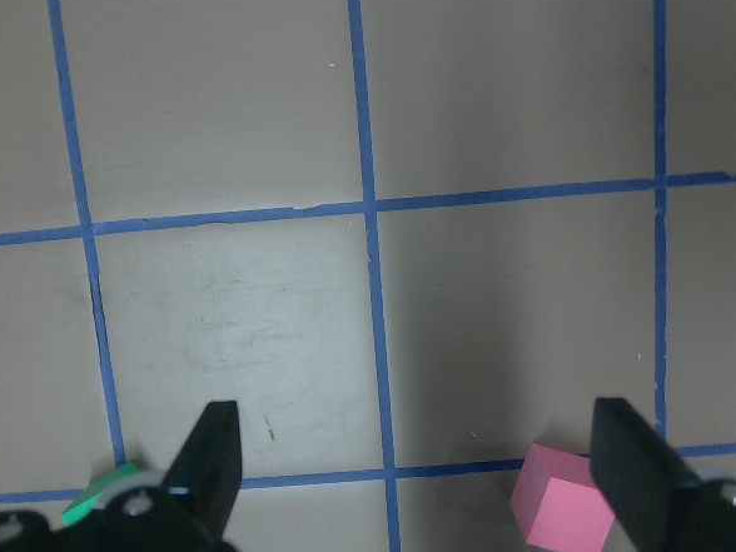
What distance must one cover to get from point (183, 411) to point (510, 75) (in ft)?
1.279

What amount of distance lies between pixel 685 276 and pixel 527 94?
7.88 inches

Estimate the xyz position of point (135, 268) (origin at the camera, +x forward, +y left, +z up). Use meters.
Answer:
(0.489, 0.193, 0.006)

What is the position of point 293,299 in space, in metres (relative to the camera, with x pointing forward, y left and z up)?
(0.492, 0.062, -0.020)

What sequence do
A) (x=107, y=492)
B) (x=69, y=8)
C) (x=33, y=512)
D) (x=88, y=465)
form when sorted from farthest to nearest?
(x=88, y=465), (x=107, y=492), (x=69, y=8), (x=33, y=512)

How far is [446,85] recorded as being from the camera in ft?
1.509

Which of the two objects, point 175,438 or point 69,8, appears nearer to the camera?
point 69,8

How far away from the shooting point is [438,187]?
0.474 m

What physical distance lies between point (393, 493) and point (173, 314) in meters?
0.247

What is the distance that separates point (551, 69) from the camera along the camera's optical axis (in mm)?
457

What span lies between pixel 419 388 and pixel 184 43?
0.340m

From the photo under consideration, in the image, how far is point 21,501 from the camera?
20.71 inches

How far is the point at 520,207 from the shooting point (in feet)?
1.561

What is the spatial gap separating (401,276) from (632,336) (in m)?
0.203

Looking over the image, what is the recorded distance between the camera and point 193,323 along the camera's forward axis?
0.496 m

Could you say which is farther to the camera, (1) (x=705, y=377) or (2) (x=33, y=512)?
(1) (x=705, y=377)

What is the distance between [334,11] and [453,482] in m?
0.405

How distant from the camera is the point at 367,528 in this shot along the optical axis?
0.526 meters

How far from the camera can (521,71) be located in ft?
1.501

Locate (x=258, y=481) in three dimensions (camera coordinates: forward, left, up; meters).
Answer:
(0.520, 0.097, -0.181)

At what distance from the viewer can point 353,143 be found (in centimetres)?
46.9

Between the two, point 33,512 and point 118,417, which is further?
point 118,417

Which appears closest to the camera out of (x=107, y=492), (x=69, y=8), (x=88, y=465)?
(x=69, y=8)
